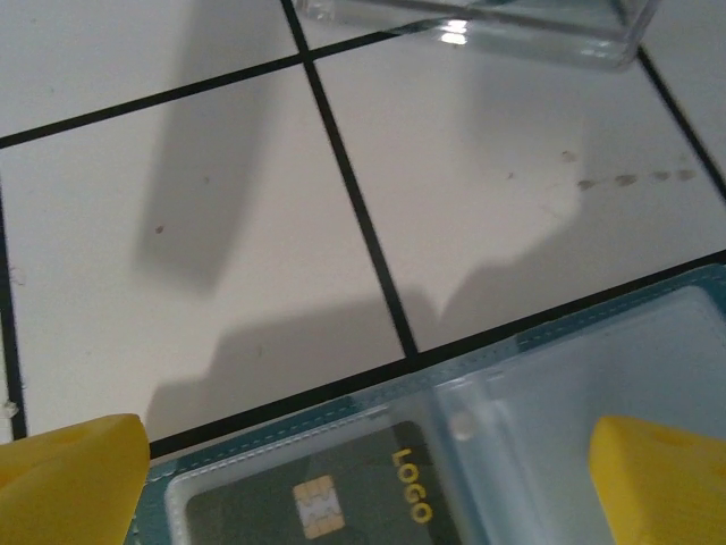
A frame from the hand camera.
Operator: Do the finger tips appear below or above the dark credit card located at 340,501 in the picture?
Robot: above
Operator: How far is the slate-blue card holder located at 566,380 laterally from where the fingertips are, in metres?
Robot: right by 0.050 m
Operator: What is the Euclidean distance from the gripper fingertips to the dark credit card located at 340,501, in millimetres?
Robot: 17 mm
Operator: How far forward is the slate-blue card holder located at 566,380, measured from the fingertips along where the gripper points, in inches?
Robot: 0.8 in
